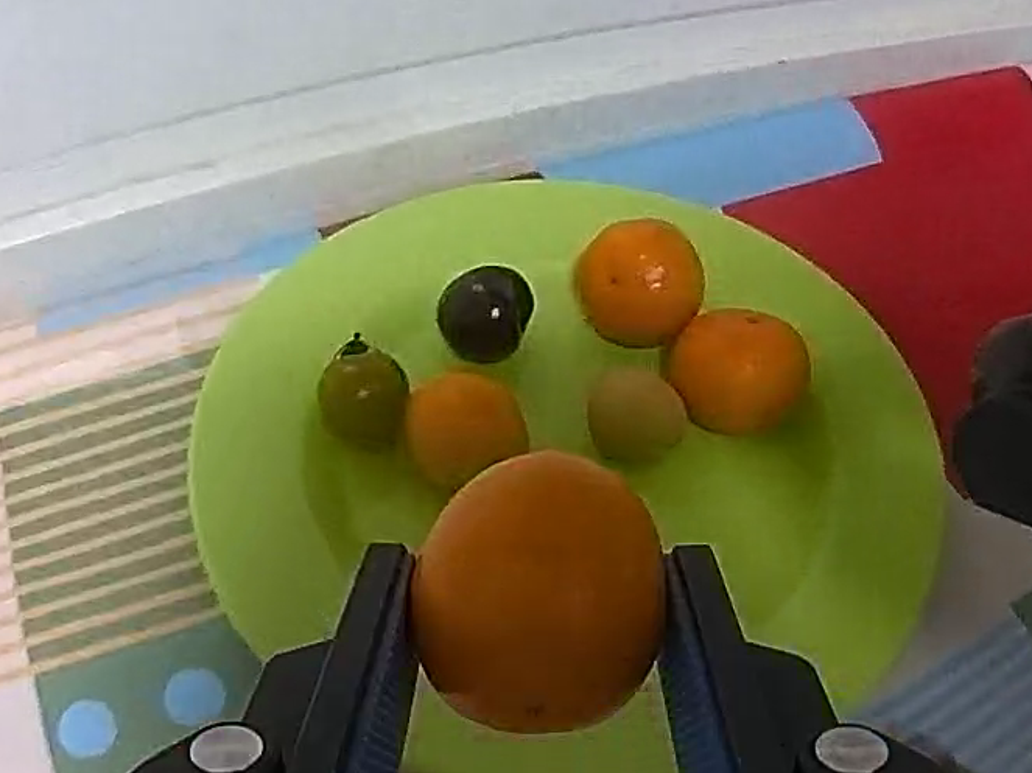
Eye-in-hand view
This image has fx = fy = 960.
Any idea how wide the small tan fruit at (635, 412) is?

approx. 2.7 cm

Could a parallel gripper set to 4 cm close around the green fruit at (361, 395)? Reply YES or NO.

YES

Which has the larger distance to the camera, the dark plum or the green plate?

the dark plum

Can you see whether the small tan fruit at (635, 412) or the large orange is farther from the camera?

the small tan fruit

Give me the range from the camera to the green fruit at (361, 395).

approx. 26.3 cm

